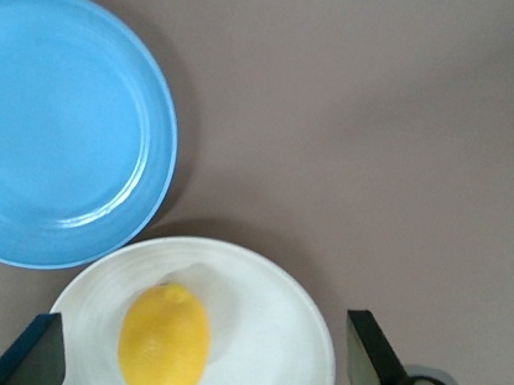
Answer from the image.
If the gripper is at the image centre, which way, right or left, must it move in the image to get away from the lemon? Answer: right
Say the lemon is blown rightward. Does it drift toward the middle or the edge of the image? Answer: the middle
